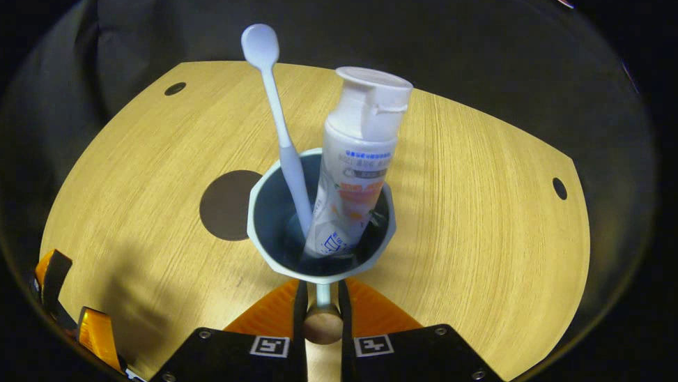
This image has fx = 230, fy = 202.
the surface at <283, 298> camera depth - 4.4 inches
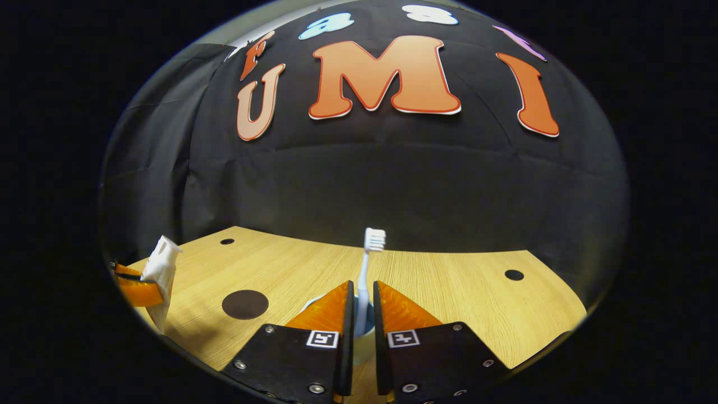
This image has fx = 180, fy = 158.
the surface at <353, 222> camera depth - 20.2 inches
